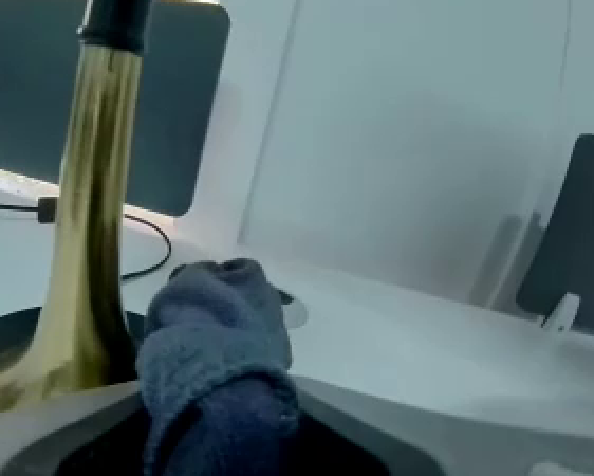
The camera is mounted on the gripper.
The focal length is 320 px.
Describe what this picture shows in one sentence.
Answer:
A bunched-up bluish-grey cloth is at the gripper in front of a shiny gold-coloured stem with a flared base, with a white surface, a white wall and dark panels behind.
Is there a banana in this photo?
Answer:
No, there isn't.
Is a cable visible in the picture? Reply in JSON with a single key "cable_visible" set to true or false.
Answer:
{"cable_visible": true}
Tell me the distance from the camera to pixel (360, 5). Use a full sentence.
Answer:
The distance from the camera to pixel (360, 5) is 38.2 centimetres.
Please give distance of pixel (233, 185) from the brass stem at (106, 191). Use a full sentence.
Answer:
In the real scene, pixel (233, 185) and the brass stem at (106, 191) are separated by 34.6 centimetres, point to point.
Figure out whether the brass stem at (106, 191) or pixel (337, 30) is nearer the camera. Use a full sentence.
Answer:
Out of pixel (337, 30) and the brass stem at (106, 191), closest to the camera is the brass stem at (106, 191).
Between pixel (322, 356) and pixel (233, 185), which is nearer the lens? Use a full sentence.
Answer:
Of pixel (322, 356) and pixel (233, 185), the one nearer the lens is pixel (322, 356).
